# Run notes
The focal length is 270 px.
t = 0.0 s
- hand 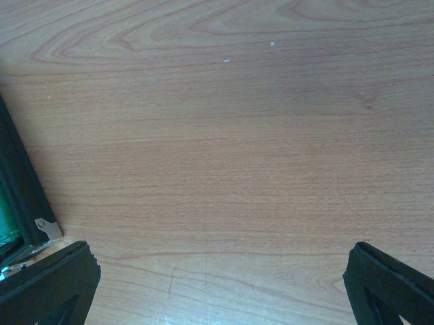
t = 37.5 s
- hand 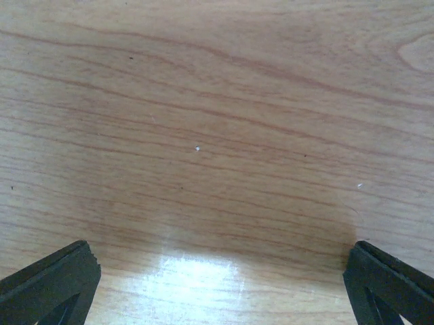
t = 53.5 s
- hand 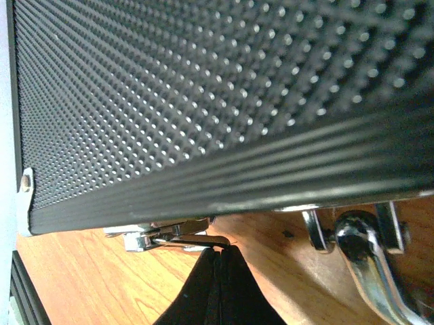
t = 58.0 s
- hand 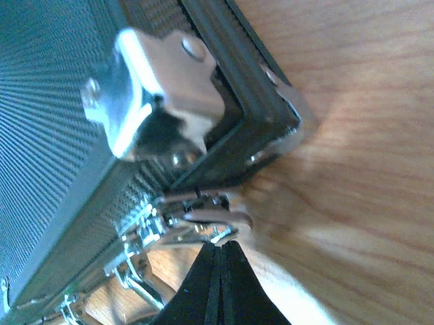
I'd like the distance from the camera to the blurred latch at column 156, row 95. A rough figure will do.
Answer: 4 cm.
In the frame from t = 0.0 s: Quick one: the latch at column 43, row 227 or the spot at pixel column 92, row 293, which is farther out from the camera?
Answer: The more distant is the latch at column 43, row 227.
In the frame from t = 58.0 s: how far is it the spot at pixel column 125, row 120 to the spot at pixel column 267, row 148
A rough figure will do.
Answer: Approximately 5 cm.
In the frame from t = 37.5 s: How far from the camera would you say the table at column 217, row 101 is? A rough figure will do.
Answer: I'd say 9 cm.
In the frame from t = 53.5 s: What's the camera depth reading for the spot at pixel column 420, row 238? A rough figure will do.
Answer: About 7 cm from the camera.
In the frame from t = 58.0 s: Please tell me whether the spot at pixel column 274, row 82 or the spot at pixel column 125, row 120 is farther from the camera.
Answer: Probably the spot at pixel column 274, row 82.
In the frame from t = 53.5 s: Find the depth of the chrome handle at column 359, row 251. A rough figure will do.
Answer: Depth: 6 cm.
